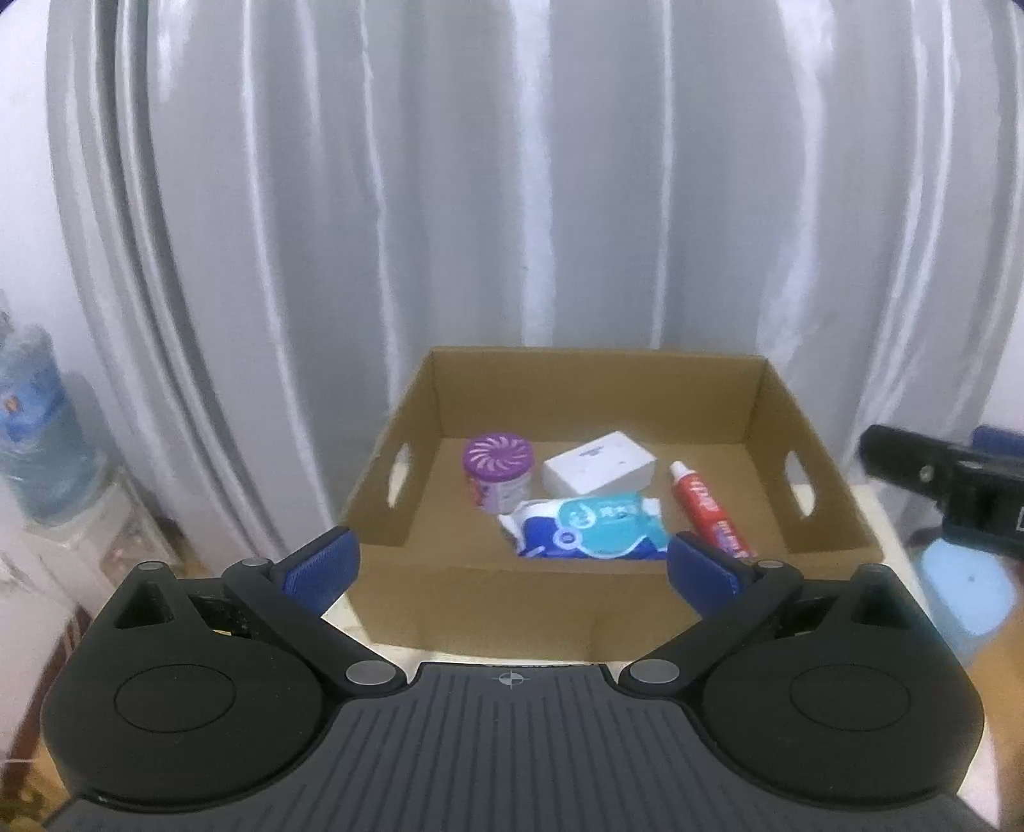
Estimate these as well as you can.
Prompt: If the red toothpaste tube had been mistakenly moved to exactly where the purple-lidded air freshener is, which way would it need to go back in the image, left or right?
Response: Right.

Prompt: Which way should the wrist camera pan, right or left, to push the red toothpaste tube out of the image soonest?
Response: Left.

